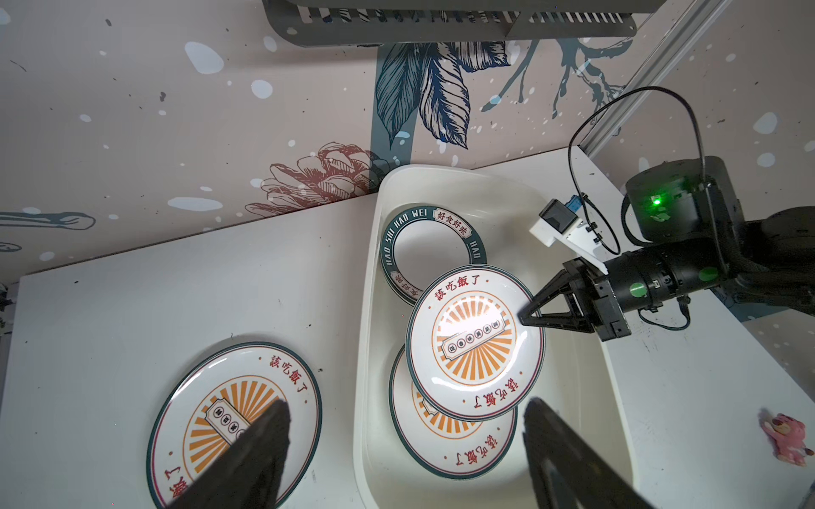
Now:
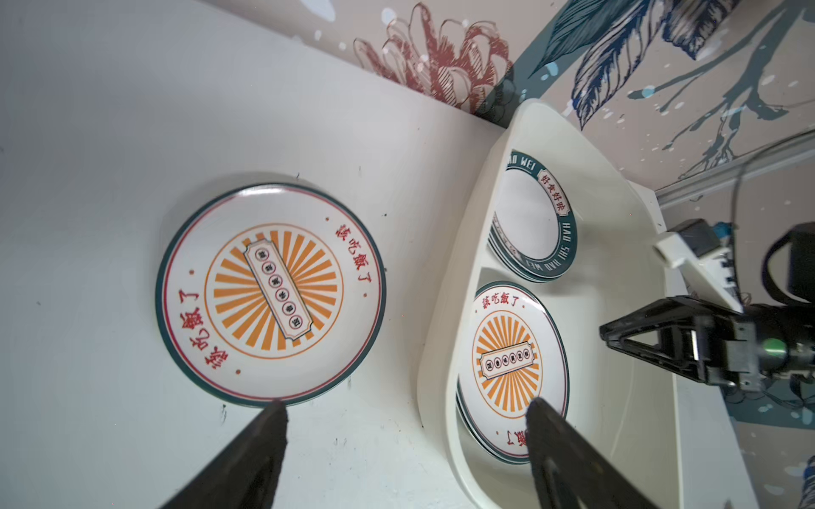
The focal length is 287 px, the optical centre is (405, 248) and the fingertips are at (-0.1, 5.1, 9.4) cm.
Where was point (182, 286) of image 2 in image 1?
[166, 467]
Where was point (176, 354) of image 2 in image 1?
out of view
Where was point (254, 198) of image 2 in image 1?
[203, 374]
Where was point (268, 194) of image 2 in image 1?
[211, 364]
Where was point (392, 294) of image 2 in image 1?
[329, 386]
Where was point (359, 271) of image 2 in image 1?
[296, 385]
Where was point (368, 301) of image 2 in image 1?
[309, 405]
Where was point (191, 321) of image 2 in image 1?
[179, 489]
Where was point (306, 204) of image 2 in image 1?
[241, 356]
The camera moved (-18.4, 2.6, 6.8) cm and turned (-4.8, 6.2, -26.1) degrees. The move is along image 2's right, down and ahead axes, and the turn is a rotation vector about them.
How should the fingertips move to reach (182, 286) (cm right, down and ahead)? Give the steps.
In image 1: (166, 467)
Lens distortion: small
Corrected for the turn = (166, 467) rotated by (4.8, -6.2, 26.1) degrees = (46, 315)
Disparity in x = 46 − 182 = -136 px
Pixels from centre = 46 − 405 = -359 px
Depth = (focal length × move right − pixels from centre × move ahead) / disparity = (287 × (-18.4) − (-359) × 6.8) / (-136) = (-5280.8 − (-2441.2)) / (-136) = -2839.6 / (-136) = 20.9 cm
Right of the camera ≈ -16.3 cm
Down from the camera ≈ 2.6 cm
From the fingertips = (right, down, depth) − fingertips = (-16.3, 2.6, 20.9) − (-0.1, 5.1, 9.4) = (-16.2, -2.5, 11.5) cm
Is that point where the fingertips would close? no
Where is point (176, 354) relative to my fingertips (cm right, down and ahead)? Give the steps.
In image 1: out of view, so can't triangulate
Depth ≈ 19.9 cm
Right of the camera ≈ -15.9 cm
Down from the camera ≈ 6.9 cm
From the fingertips = (right, down, depth) − fingertips = (-15.9, 6.9, 19.9) − (-0.1, 5.1, 9.4) = (-15.8, 1.8, 10.5) cm
Is that point where the fingertips would close? no
